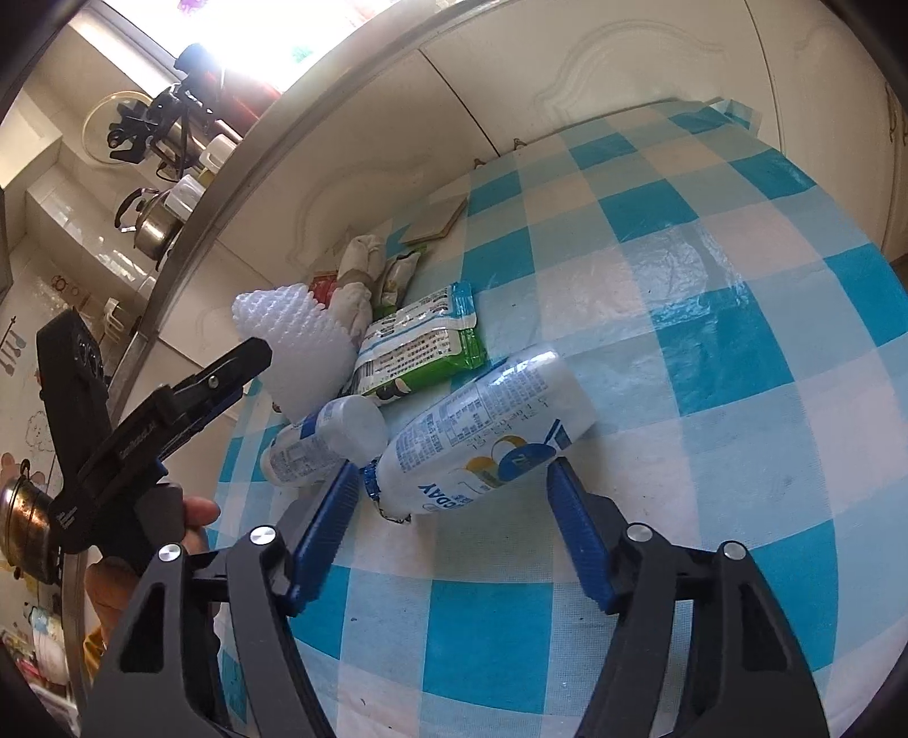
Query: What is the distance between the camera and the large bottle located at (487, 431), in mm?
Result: Estimated at 116 mm.
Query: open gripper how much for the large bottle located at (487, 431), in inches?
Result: My estimate is 1.5 in.
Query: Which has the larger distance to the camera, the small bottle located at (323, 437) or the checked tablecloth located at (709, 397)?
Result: The farther one is the small bottle.
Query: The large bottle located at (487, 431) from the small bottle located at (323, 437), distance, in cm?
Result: It comes to 9.5 cm.
